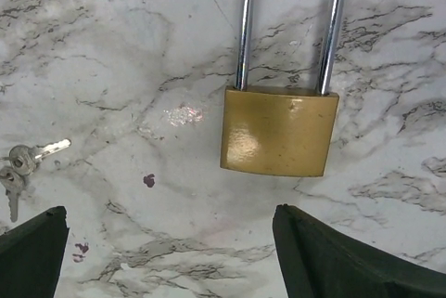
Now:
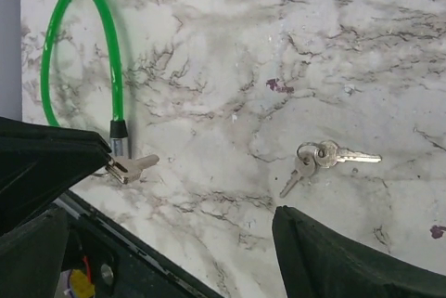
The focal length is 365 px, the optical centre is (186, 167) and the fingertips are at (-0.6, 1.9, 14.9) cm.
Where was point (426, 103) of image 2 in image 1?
[71, 73]
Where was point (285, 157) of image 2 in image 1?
out of view
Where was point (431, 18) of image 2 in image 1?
out of view
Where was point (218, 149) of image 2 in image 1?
out of view
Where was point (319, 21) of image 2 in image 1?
out of view
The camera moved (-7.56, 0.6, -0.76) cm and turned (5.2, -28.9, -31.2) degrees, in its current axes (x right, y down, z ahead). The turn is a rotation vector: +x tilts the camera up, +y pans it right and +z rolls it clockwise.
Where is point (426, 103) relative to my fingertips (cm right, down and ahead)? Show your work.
Match in image 1: (71, 73)
Lens distortion: small
Corrected for the turn = (71, 73) rotated by (-5.2, 28.9, 31.2) degrees = (307, 111)
Parallax in x = 307 - 426 = -119 px
Pixels from centre = 307 - 186 = 121 px
Depth = (focal length · move right - pixels from centre · move ahead) / parallax = (365 · (-7.56) - 121 · (-0.76)) / (-119) = (-2759.4 - (-91.96)) / (-119) = -2667.44 / (-119) = 22.4 cm
Right of the camera ≈ 15.0 cm
Down from the camera ≈ -4.0 cm
From the fingertips = (right, down, depth) - fingertips = (15.0, -4.0, 22.4) - (-0.6, 1.9, 14.9) = (15.6, -5.9, 7.5) cm
Between the fingers? no
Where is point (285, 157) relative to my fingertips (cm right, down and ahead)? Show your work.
Match in image 1: out of view, so can't triangulate
Depth ≈ 28.9 cm
Right of the camera = (x - centre x) · depth / focal length = (285 - 186) · 28.9 / 365 = 7.8 cm
Down from the camera = (y - centre y) · depth / focal length = (157 - 167) · 28.9 / 365 = -0.8 cm
From the fingertips = (right, down, depth) - fingertips = (7.8, -0.8, 28.9) - (-0.6, 1.9, 14.9) = (8.4, -2.7, 14.0) cm
Between the fingers? no
